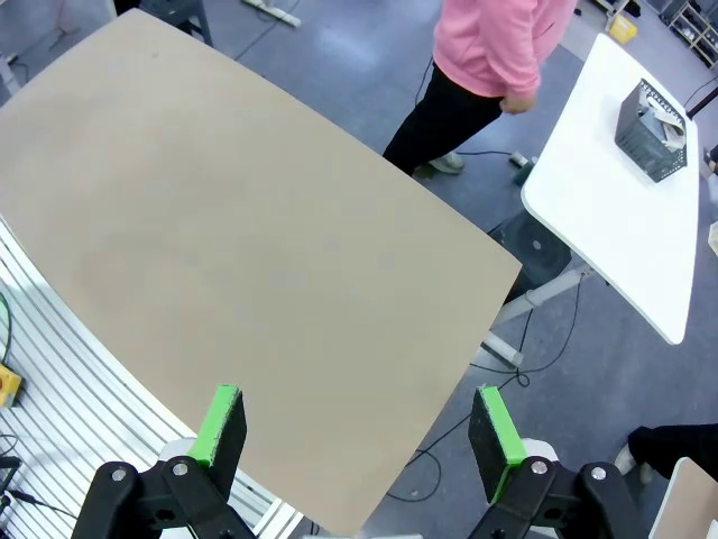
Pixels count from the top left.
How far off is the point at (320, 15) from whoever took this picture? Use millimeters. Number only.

2175

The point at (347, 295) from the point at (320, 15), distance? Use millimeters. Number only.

2268

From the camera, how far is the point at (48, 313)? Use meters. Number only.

0.67

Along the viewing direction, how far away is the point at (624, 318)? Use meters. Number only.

1.86

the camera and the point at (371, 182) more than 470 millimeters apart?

yep

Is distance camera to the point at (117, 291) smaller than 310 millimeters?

nope

